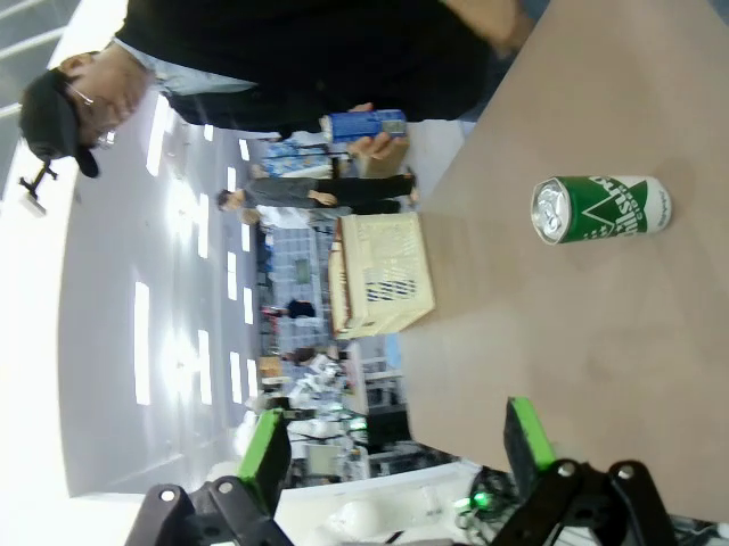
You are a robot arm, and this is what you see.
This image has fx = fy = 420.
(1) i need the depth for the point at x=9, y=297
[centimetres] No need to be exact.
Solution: 233
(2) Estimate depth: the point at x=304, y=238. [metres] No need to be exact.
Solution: 5.88
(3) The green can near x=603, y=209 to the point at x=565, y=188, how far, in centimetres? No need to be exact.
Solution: 4
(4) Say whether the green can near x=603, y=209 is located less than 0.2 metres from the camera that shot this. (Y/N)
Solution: N.
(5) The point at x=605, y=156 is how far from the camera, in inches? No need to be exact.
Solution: 15
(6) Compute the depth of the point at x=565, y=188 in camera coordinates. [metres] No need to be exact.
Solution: 0.27
